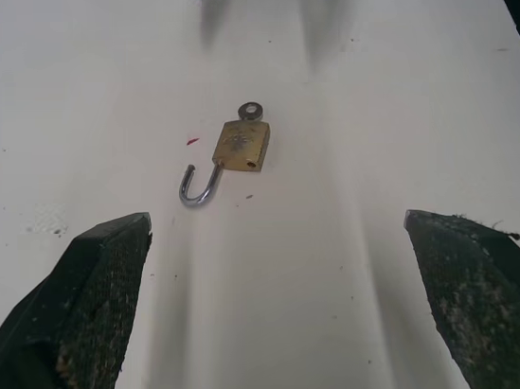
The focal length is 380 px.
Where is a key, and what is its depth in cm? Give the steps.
Position in the image: (249, 111)
Edge pixels: (238, 111), (262, 111)
Size in pixels = 262 − 238 = 24 px
Actual size ≈ 1.3 cm
Depth = focal length × actual size ÷ size in pixels = 380 × 1.3 ÷ 24 = 20.6 cm
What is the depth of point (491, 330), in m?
0.068
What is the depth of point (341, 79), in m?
0.188
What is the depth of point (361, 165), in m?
0.162
